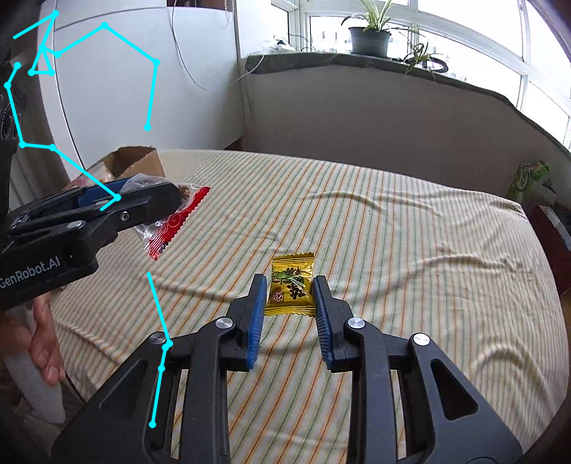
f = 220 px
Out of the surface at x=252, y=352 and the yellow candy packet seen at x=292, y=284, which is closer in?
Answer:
the surface at x=252, y=352
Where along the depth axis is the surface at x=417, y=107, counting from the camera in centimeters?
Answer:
51.0 cm
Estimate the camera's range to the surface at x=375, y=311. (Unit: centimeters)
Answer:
15.8 cm
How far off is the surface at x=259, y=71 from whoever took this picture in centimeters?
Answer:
61.8 cm
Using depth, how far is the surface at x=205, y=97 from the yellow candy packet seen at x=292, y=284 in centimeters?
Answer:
65.7 cm
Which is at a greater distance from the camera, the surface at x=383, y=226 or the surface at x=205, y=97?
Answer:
the surface at x=205, y=97
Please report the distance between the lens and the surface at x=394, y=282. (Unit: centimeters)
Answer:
17.5 cm
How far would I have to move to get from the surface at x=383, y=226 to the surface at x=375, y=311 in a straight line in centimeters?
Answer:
10.4 cm
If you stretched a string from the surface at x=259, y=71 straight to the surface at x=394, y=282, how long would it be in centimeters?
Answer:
75.4 cm
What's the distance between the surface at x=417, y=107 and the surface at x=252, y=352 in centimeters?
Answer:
72.5 cm
